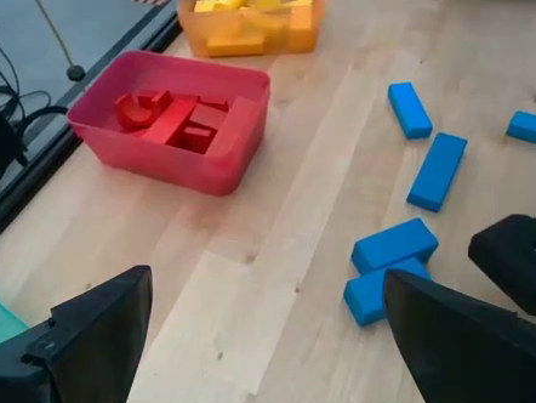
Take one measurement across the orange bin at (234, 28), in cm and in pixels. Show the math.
True size ≈ 17.3 cm
Edge pixels: (183, 28), (318, 28)
Apparent size = 318 − 183 = 135 px
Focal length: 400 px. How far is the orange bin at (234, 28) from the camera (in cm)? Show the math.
Depth = focal length × true size ÷ apparent size = 400 × 17.3 ÷ 135 = 51.3 cm
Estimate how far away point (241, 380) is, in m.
0.301
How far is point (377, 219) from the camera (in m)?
0.369
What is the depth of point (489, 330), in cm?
6.9
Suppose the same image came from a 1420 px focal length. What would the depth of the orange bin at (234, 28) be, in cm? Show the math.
Depth = focal length × true size ÷ apparent size = 1420 × 17.3 ÷ 135 = 182.0 cm
